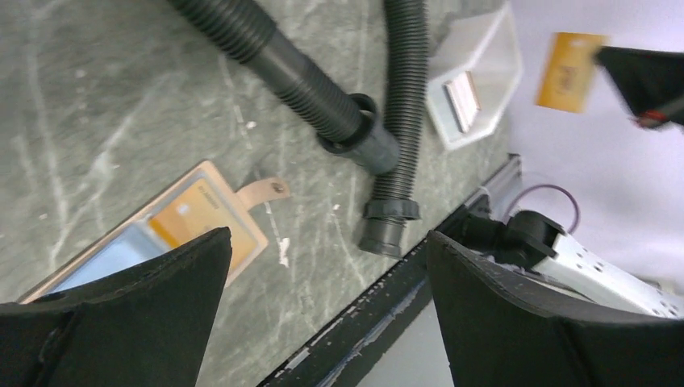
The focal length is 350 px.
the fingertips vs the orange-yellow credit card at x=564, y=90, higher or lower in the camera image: Lower
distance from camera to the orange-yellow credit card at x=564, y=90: 40.8 cm
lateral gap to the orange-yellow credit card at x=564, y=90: Right 26.7 cm
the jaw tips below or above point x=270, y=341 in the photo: Above
